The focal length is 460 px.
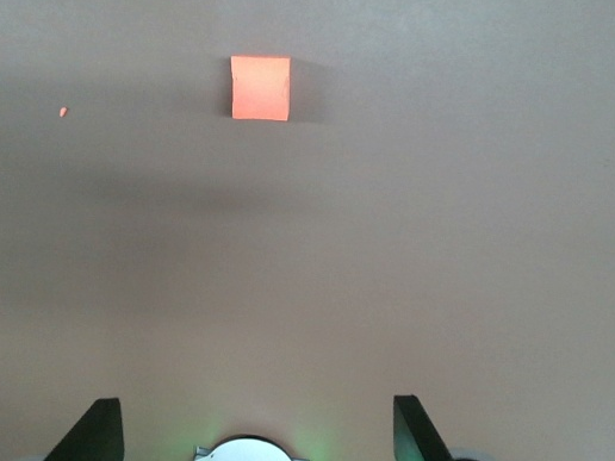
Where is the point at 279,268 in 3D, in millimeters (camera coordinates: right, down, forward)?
(-38, 51, 617)

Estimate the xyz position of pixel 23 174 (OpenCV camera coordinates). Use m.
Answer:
(-0.364, -0.072, 0.573)

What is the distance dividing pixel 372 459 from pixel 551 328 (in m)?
0.343

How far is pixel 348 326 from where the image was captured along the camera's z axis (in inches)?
25.57

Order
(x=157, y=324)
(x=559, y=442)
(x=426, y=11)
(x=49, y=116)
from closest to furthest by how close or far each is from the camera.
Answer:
(x=426, y=11)
(x=49, y=116)
(x=157, y=324)
(x=559, y=442)

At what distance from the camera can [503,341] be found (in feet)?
2.145

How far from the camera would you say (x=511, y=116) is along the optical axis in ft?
1.773

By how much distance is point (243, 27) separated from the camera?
0.509 m

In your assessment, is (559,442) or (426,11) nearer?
(426,11)

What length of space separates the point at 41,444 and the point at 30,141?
52.1 cm

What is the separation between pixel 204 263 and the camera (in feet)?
2.022

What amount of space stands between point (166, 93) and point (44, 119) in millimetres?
157

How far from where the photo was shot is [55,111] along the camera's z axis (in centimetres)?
54.4

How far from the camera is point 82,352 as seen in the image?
67.4 centimetres

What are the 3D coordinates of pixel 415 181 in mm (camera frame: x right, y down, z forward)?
(131, -60, 571)

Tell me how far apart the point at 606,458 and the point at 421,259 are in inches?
18.29

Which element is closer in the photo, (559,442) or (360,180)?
(360,180)

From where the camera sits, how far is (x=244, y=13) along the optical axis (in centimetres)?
50.3

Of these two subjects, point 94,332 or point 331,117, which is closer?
point 331,117

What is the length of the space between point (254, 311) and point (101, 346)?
24.0 cm

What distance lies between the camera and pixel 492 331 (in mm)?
648

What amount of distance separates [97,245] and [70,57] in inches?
9.37

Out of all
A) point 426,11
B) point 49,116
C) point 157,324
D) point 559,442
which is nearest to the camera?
point 426,11
